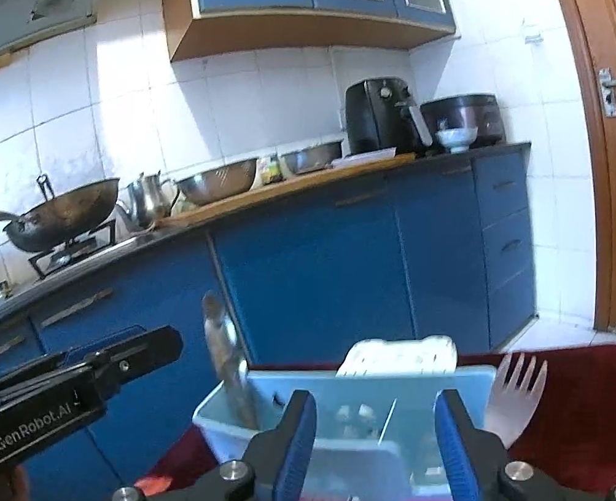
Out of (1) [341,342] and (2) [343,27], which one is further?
(2) [343,27]

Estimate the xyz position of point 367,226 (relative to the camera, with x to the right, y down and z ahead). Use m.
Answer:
(0.143, -0.059, 0.909)

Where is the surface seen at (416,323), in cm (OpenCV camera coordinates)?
(30.8, 20.6, 102.5)

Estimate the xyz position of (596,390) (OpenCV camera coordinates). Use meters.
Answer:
(0.305, 0.142, 0.295)

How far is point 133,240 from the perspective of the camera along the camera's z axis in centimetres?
66.1

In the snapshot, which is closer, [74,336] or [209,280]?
[74,336]

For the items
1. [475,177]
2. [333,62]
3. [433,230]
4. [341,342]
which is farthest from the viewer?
[333,62]

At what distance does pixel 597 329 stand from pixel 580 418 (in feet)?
4.348

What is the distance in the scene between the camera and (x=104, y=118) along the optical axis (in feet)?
3.318

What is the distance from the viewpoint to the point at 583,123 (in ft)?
3.479

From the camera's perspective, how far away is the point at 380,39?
141.1 centimetres

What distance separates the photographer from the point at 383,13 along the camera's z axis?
1139mm

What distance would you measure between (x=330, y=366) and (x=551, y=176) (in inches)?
49.48

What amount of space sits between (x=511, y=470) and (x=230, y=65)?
4.555 ft

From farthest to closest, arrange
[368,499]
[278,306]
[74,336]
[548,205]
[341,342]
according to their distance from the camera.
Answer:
[548,205]
[341,342]
[278,306]
[74,336]
[368,499]

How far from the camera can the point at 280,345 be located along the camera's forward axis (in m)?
0.800

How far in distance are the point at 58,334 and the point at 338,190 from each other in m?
0.657

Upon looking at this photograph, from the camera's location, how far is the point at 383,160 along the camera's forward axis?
3.013ft

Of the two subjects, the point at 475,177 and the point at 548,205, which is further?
the point at 548,205

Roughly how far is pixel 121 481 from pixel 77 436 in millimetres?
138

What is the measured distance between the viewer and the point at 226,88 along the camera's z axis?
1211mm

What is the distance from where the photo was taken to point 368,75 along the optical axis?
151.9cm

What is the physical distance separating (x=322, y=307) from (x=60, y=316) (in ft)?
1.841
